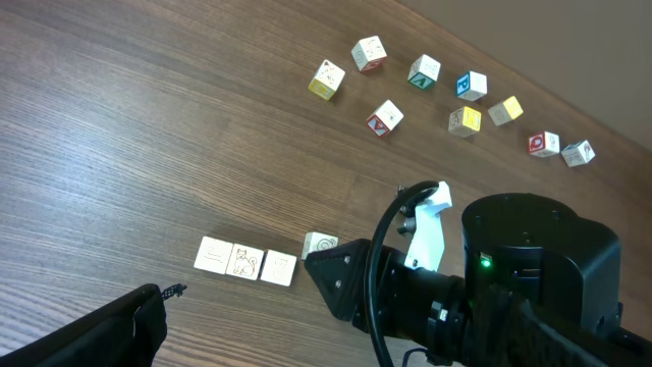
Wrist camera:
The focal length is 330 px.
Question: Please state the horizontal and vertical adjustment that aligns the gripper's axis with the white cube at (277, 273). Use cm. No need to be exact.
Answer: left 5 centimeters and down 15 centimeters

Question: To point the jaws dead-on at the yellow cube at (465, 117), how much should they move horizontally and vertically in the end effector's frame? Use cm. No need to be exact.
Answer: right 19 centimeters and down 5 centimeters

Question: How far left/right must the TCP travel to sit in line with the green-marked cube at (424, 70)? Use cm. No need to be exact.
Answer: right 13 centimeters

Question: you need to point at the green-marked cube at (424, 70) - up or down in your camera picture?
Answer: up

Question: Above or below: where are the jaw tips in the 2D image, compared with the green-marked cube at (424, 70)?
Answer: below

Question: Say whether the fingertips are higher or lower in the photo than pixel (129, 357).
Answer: higher

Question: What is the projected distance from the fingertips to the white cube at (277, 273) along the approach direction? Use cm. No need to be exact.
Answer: 19 centimeters

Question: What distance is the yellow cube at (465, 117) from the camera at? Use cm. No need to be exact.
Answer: 45 centimeters

